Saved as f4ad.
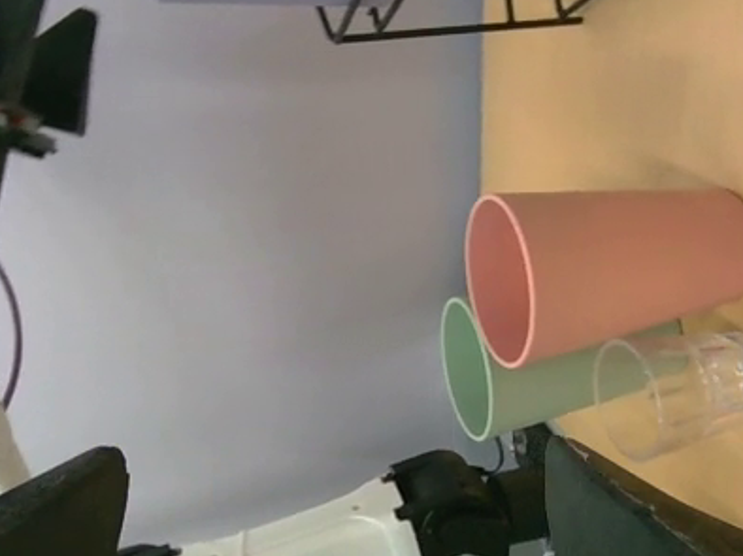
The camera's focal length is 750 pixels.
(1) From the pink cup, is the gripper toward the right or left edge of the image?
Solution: Left.
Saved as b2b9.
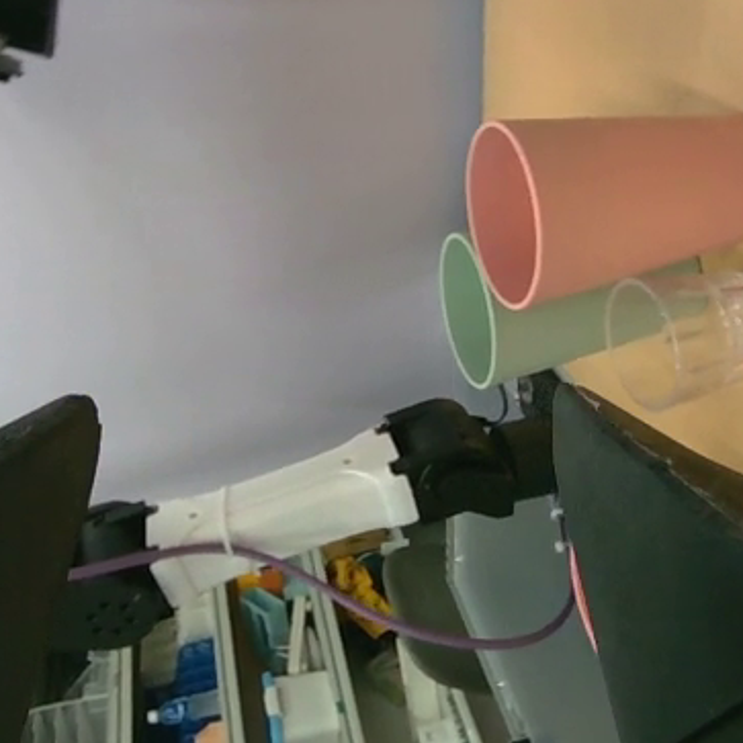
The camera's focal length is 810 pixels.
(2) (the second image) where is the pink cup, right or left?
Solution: Right.
